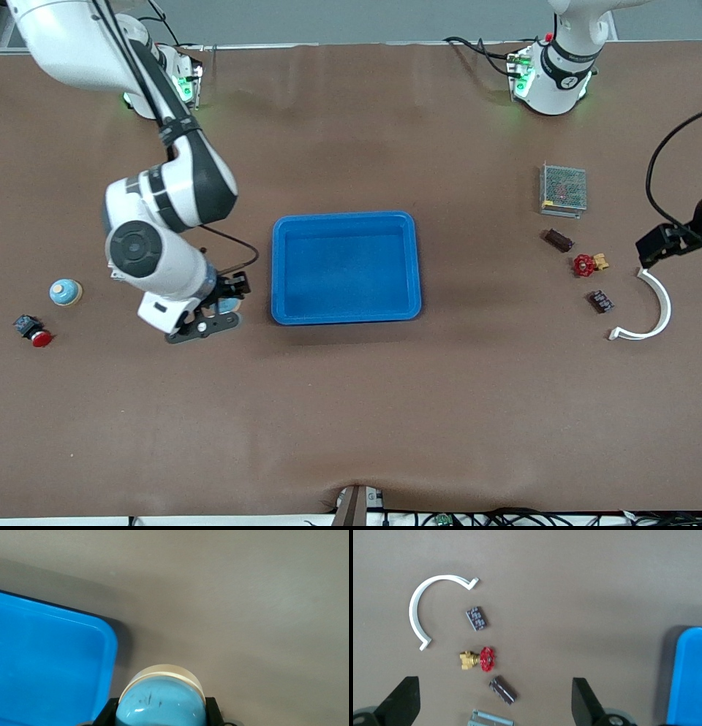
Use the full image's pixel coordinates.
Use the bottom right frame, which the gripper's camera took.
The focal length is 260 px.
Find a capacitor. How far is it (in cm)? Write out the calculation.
Location: (504, 690)
Edge pixels: (492, 679), (515, 701)
Size in pixels = √((515 - 492)² + (701 - 679)²) = 32 px
Physical size ≈ 6.7 cm
Depth = focal length × physical size / size in pixels = 260 × 6.7 / 32 = 54.4 cm
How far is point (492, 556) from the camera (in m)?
0.557
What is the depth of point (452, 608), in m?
0.574
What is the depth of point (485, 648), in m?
0.549
